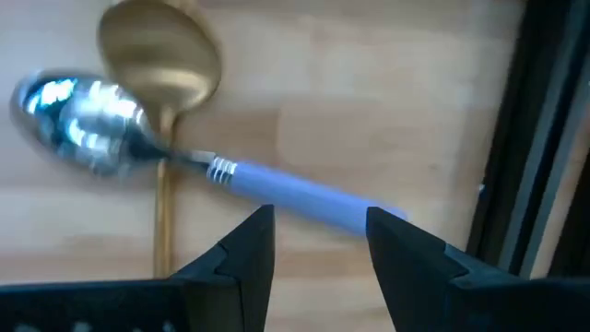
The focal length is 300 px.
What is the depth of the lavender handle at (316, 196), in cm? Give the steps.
Real size ≈ 1.6 cm
Opposite edges: (310, 217), (321, 184)
Size in the image = √((321 - 310)² + (217 - 184)²) = 35 px
Distance from the camera = focal length × real size / size in the image = 300 × 1.6 / 35 = 13.7 cm
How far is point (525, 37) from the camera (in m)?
0.127
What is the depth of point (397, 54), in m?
0.124
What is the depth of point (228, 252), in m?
0.068
